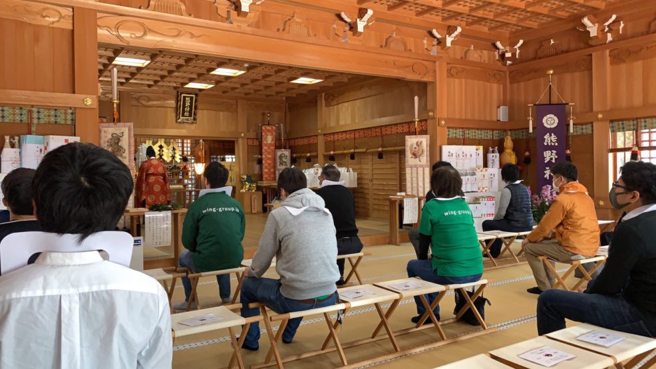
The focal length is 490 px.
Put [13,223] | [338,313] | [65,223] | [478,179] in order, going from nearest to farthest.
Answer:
[65,223]
[13,223]
[338,313]
[478,179]

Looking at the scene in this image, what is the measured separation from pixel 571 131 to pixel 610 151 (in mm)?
677

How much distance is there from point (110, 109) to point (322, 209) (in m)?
10.0

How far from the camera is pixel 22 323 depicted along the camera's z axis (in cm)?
109

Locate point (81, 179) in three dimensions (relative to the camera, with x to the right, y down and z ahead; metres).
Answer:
(-0.57, -0.01, 1.13)

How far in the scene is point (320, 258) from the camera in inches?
112

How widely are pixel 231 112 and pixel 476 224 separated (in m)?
7.47

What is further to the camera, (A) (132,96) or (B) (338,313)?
(A) (132,96)

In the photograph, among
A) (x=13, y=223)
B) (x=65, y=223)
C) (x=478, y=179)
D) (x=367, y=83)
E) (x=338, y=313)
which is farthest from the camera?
(x=367, y=83)

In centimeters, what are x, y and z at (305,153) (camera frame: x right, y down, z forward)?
(-58, -82, 1278)

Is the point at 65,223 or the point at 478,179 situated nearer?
the point at 65,223

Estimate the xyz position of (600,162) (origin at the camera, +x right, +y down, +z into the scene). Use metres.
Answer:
(4.38, -0.35, 7.83)

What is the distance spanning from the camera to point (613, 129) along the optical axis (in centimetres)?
774

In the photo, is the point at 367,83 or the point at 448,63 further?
the point at 367,83

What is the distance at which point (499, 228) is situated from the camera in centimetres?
602

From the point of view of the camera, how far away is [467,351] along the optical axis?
326 centimetres

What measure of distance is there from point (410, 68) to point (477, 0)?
1.41 metres

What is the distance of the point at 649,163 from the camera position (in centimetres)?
254

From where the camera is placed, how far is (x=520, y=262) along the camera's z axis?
6021mm

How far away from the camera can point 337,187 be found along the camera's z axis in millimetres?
4773

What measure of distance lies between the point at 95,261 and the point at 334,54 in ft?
21.4

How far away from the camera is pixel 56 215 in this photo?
112cm

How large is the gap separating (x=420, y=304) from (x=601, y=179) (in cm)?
556
